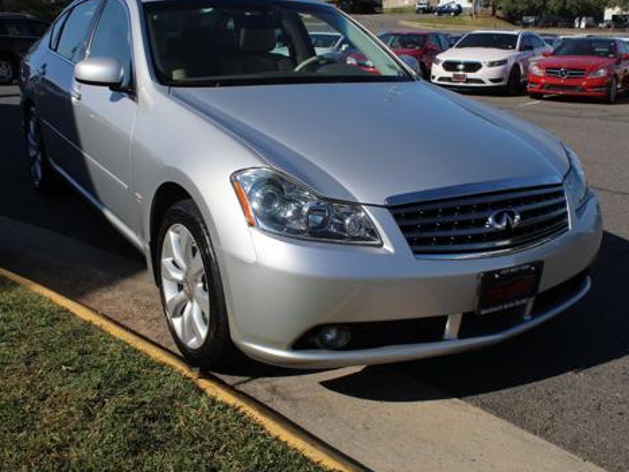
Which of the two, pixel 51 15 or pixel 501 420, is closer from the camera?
pixel 501 420

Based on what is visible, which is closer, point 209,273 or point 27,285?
point 209,273

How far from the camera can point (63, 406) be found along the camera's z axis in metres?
2.86

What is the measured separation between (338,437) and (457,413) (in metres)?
0.54

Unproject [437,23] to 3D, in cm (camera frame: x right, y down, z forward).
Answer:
(1117, -1937, 6923)

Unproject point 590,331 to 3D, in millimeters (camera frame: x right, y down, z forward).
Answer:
(1418, 488, 3936)

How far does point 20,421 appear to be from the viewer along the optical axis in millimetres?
2753

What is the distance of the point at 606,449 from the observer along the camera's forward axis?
2.92 metres

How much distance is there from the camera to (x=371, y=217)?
2806 millimetres

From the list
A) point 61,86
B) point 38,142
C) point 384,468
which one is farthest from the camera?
point 38,142

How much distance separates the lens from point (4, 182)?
22.5 feet

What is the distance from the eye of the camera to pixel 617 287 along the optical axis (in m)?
4.54

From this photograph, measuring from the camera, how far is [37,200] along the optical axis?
245 inches

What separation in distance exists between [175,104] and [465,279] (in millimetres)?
1574

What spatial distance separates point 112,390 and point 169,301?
1.82 ft

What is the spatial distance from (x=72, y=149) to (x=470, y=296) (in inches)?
121

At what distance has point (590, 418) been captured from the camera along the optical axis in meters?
3.13

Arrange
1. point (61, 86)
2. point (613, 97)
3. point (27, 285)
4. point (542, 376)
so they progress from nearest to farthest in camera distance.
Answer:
point (542, 376), point (27, 285), point (61, 86), point (613, 97)

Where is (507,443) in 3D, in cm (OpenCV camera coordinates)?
(74, 79, 293)

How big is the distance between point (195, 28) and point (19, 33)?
15.7m

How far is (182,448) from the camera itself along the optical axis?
264 cm

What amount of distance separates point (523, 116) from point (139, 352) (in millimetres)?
11584

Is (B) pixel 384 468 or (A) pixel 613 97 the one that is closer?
(B) pixel 384 468
